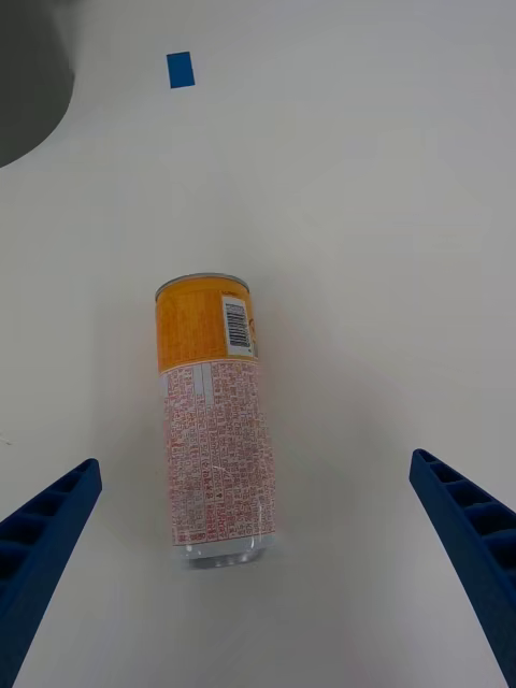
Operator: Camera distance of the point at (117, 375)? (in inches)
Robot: 9.8 in
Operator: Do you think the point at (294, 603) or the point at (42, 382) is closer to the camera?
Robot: the point at (294, 603)
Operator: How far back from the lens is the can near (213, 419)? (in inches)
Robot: 7.4 in
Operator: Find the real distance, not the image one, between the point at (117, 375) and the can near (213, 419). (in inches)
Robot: 3.5 in
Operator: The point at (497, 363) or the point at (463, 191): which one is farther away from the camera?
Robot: the point at (463, 191)
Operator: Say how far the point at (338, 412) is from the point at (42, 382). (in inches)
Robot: 6.8 in
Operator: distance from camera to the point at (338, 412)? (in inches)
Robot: 9.4 in
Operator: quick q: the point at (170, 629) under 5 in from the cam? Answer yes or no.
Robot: no
